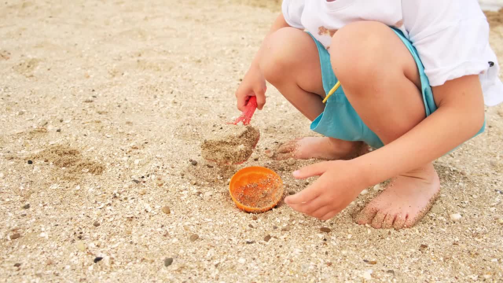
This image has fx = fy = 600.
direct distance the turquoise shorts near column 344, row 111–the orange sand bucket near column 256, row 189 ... 17.3 centimeters.
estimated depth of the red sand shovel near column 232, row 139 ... 91.6 centimeters.
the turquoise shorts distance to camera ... 86.7 centimeters.
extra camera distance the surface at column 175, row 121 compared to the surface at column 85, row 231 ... 27.4 centimeters.
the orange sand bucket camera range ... 89.2 centimeters.
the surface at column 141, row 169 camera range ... 91.6 centimeters.
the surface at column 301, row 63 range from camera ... 87.1 centimeters.
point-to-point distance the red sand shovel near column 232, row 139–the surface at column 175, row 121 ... 18.7 centimeters.
